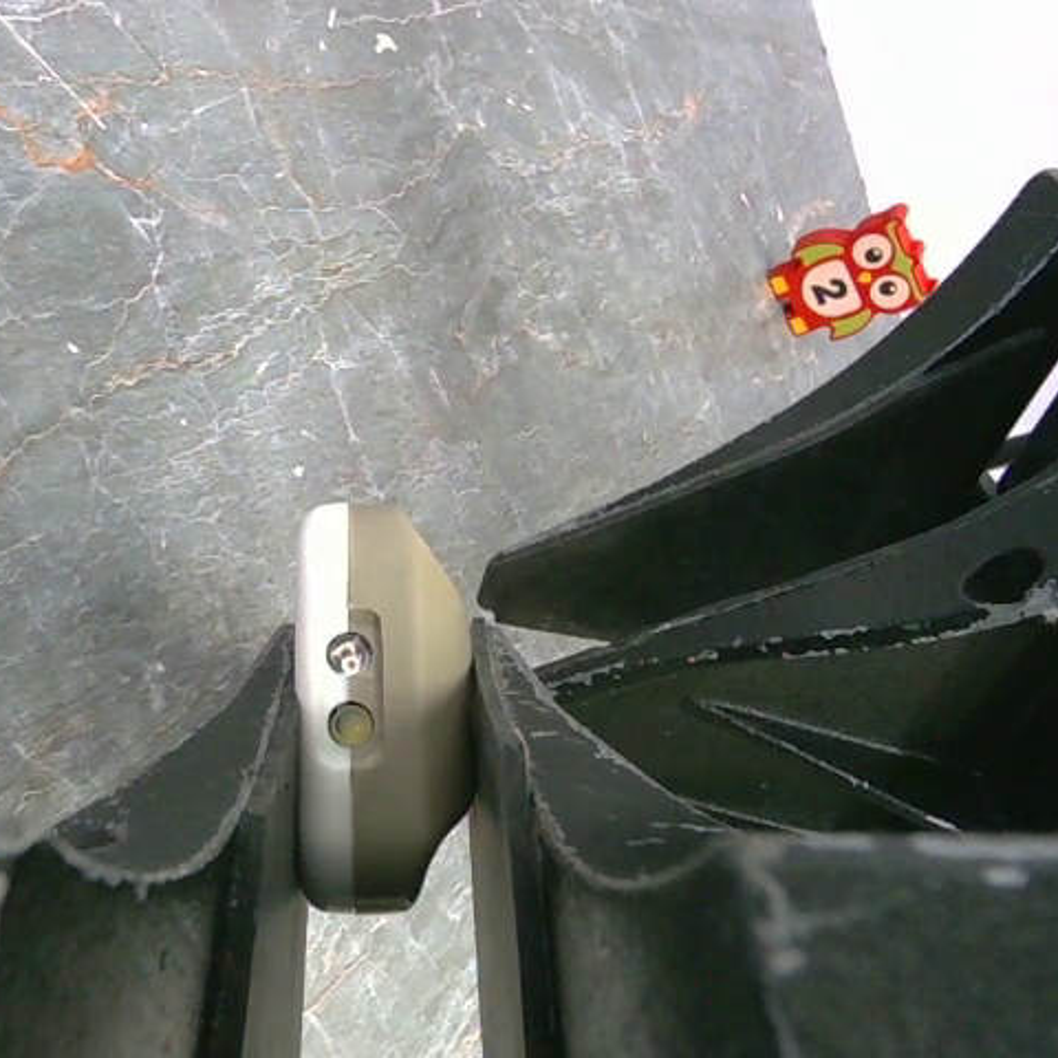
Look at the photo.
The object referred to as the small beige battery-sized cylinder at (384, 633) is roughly 46 mm long.
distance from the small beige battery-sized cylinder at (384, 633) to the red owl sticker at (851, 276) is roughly 451 mm
